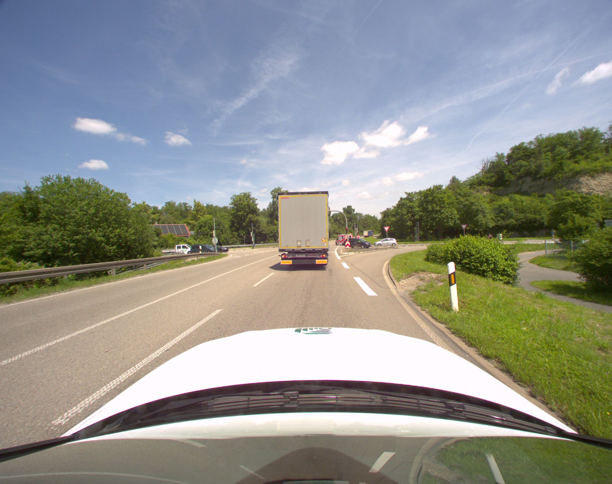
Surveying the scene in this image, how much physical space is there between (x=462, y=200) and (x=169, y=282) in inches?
2312

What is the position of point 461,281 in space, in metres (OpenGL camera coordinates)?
(4.69, -1.25, -7.09)

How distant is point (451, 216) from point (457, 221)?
6.63ft

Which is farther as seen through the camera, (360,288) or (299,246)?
(299,246)

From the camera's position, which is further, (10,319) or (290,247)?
(290,247)

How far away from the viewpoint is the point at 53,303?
6.04m

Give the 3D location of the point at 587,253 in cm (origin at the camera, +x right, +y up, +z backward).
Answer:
(1367, -63, -1131)

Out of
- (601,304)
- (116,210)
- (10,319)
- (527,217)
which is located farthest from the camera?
(527,217)

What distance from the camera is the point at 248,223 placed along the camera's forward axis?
198 ft

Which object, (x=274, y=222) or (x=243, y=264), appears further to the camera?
(x=274, y=222)

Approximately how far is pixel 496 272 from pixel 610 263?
6.23 meters

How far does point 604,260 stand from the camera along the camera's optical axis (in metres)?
10.2

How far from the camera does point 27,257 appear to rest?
50.2ft

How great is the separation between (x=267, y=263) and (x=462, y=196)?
54470 mm

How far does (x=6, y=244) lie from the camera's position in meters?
8.81

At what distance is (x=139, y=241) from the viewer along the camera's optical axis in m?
21.4

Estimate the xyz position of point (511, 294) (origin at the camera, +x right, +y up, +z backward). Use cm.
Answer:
(516, -135, -587)

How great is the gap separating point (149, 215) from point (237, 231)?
1612 inches

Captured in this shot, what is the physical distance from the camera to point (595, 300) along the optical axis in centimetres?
997

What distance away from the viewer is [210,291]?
7086 mm

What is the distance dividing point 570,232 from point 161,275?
3666 cm

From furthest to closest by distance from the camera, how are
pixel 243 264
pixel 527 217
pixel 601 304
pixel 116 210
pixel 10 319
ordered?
pixel 527 217 → pixel 116 210 → pixel 243 264 → pixel 601 304 → pixel 10 319

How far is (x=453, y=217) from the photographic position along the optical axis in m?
49.6
